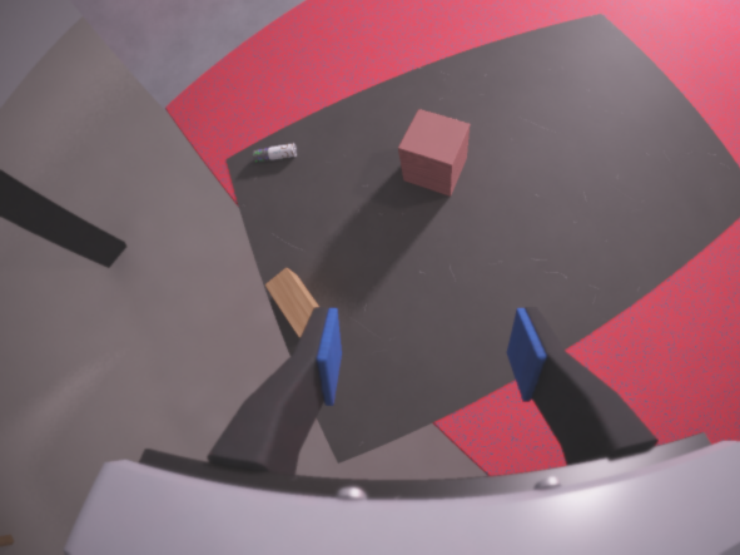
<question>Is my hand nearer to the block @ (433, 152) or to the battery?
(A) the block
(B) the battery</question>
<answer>A</answer>
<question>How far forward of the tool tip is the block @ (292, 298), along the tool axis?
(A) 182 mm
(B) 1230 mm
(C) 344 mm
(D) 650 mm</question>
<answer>A</answer>
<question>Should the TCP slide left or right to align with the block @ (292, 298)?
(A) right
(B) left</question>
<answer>B</answer>
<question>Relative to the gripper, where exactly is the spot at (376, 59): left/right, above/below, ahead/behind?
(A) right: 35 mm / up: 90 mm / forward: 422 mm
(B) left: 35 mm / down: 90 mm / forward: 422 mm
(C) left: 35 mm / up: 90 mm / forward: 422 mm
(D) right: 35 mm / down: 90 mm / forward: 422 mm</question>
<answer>C</answer>
